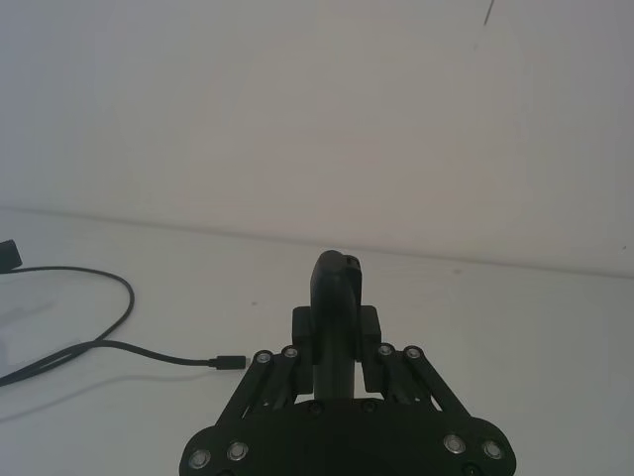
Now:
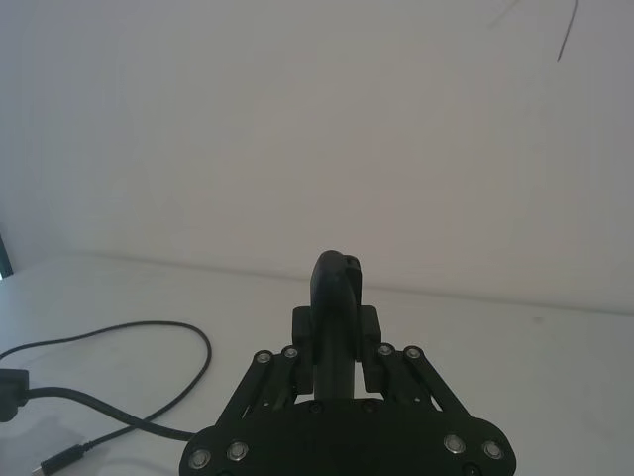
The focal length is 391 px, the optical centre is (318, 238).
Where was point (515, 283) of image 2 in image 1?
[439, 239]
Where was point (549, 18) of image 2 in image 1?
out of view
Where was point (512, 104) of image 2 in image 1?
[440, 63]
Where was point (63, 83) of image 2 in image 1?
out of view
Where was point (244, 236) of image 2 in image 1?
[177, 190]
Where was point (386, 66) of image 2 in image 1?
[320, 17]
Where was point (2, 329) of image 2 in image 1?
out of view
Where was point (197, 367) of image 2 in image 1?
[120, 312]
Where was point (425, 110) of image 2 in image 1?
[358, 65]
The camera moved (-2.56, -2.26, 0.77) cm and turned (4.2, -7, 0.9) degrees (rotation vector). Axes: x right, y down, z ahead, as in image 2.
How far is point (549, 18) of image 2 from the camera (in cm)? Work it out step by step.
In image 1: out of view, so can't triangulate
Depth by eye ≈ 40.4 cm
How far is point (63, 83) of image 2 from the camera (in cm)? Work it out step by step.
In image 1: out of view, so can't triangulate
Depth by eye ≈ 58.0 cm
